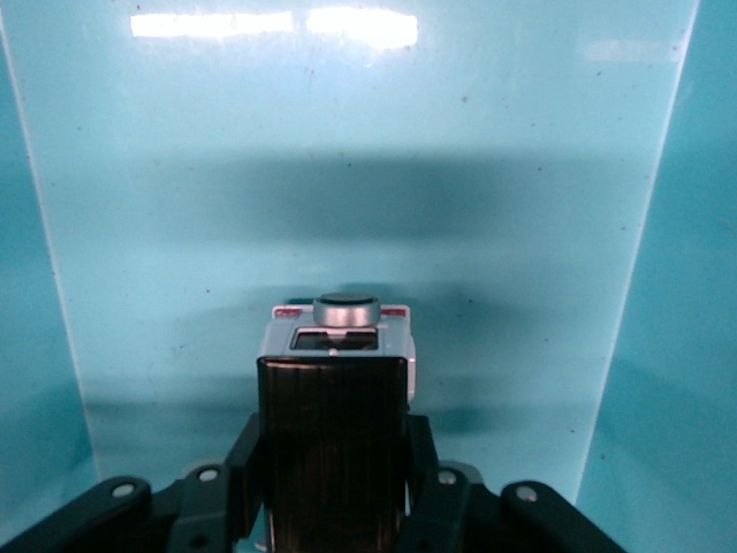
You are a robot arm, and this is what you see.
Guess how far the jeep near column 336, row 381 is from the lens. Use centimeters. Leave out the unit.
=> 12.6
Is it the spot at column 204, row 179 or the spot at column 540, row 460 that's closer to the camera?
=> spot at column 204, row 179
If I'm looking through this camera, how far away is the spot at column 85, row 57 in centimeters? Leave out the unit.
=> 13.7
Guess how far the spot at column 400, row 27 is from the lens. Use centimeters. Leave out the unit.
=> 13.9
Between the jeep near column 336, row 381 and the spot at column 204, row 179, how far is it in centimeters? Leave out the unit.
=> 8.3
